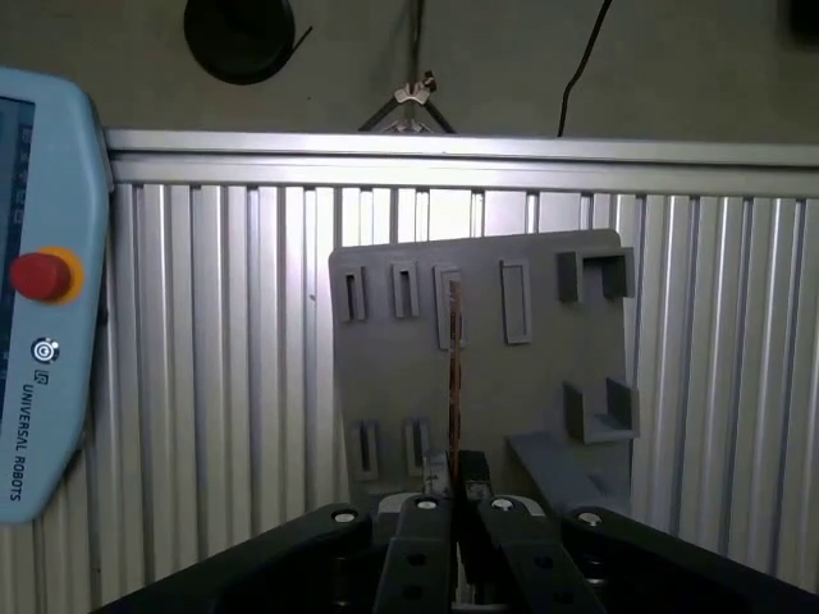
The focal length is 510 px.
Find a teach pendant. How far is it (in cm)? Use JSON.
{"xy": [40, 321], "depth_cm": 32.0}
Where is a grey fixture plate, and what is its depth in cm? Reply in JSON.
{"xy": [538, 383], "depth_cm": 36.2}
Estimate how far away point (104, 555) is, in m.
0.37
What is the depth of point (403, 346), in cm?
35.5
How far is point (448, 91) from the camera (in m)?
1.11
